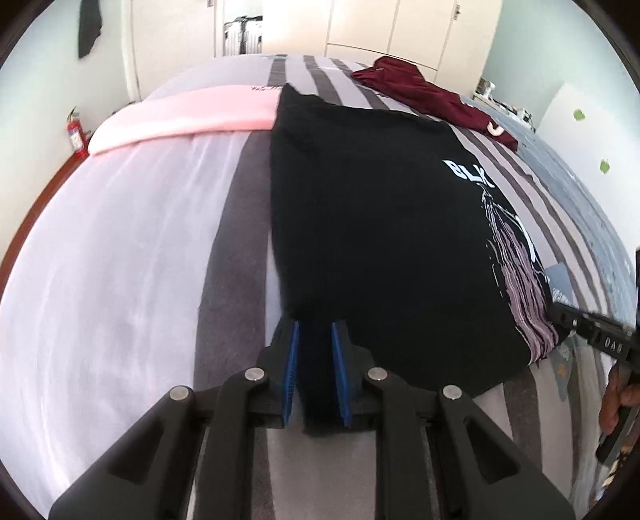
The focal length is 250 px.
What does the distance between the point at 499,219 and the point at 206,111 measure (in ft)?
1.217

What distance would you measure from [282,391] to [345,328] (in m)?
0.045

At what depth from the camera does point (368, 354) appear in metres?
0.089

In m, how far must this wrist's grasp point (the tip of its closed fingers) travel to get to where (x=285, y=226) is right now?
0.067

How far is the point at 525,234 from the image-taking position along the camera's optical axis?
0.203m

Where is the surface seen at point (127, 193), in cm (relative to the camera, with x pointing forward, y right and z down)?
(18.1, -18.1, -6.6)

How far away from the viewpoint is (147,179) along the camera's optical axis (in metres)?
0.195

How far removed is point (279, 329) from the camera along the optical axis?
0.104 meters

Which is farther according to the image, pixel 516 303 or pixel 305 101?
pixel 305 101

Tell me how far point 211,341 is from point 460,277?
0.532 feet

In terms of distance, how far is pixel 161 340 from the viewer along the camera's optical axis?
0.114 metres

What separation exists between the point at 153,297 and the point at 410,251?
0.554ft

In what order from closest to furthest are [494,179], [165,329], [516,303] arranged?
[165,329] < [516,303] < [494,179]

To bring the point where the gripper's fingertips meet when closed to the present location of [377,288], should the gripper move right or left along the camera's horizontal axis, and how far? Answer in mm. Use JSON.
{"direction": "right", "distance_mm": 36}

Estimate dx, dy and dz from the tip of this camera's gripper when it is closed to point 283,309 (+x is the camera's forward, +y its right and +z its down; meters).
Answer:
(0.001, -0.016, -0.009)

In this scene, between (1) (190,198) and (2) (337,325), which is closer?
(2) (337,325)

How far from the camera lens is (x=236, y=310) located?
0.431ft

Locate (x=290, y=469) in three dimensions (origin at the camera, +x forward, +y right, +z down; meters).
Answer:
(0.086, -0.011, 0.099)

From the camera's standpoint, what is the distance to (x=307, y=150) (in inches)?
7.95

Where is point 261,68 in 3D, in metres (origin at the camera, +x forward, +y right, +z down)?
(0.510, -0.145, -0.528)

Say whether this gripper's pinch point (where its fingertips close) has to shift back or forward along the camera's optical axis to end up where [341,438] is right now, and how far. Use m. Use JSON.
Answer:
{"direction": "back", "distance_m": 0.032}

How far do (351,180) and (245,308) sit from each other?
126mm

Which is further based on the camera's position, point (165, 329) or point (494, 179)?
point (494, 179)

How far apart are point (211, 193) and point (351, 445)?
0.663 ft

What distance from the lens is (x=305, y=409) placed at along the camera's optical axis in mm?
102

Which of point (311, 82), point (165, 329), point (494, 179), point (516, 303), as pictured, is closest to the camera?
point (165, 329)

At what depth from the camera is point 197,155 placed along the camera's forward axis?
0.223 metres
